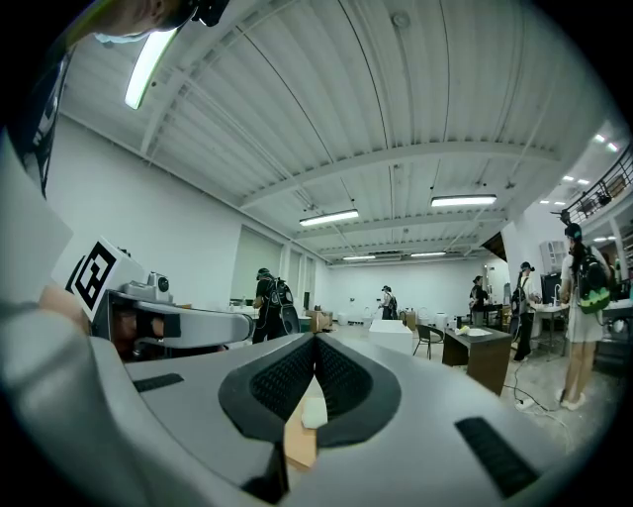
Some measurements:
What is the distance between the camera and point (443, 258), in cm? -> 417.5
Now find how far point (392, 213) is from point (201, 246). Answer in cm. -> 375.4
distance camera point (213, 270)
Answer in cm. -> 236.1
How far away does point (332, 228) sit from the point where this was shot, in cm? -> 380.4
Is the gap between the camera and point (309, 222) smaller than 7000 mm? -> Yes.
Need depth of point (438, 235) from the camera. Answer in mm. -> 3662
